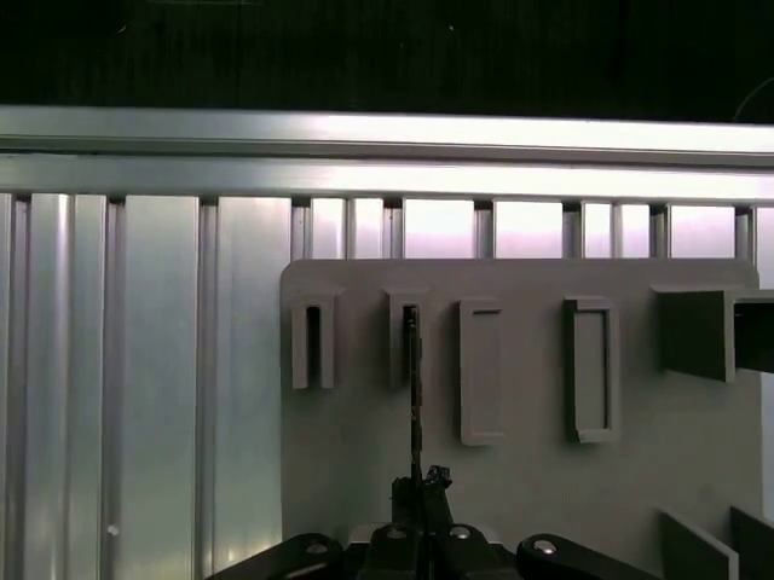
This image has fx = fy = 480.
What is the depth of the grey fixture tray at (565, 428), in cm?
20.8
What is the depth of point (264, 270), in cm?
20.5
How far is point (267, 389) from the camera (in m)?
0.20
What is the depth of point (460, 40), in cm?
103.6
